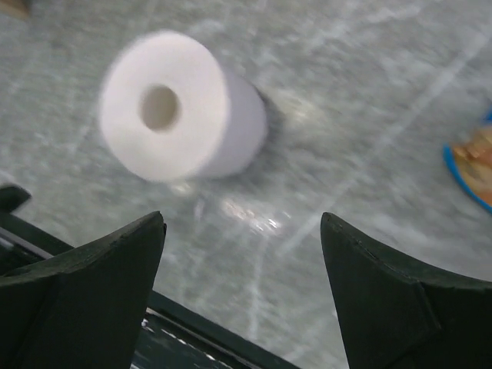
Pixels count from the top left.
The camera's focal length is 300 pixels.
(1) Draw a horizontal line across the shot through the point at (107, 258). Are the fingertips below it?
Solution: No.
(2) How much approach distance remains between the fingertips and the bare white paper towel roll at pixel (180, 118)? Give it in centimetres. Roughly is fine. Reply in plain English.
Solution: Moving straight along its axis, the tool tip reaches the level of the bare white paper towel roll at pixel (180, 118) after 10 centimetres.
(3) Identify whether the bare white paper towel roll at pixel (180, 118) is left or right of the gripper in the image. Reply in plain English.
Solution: To center on the bare white paper towel roll at pixel (180, 118), the arm must translate left.
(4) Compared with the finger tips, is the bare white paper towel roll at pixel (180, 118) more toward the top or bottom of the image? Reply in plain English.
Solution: The bare white paper towel roll at pixel (180, 118) is nearer the top of the image than the finger tips.
